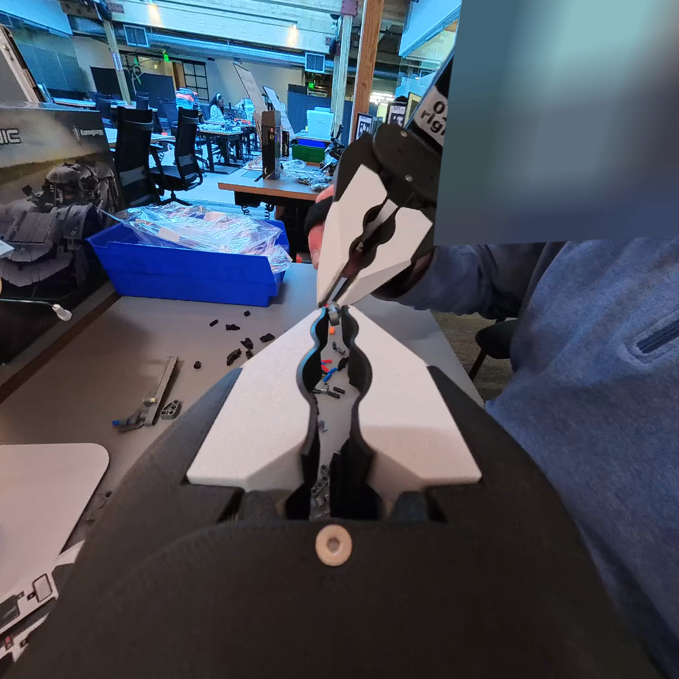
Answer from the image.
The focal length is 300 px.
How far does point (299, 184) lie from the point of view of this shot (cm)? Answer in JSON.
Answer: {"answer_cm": 173.9}
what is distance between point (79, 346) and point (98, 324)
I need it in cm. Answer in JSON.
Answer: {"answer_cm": 5.7}
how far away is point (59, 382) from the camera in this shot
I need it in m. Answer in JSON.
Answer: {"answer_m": 0.354}
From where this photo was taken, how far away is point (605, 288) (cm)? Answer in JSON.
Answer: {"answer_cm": 24.8}
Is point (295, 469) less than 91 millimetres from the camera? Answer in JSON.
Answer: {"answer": true}
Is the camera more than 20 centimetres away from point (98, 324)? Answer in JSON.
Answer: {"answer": true}
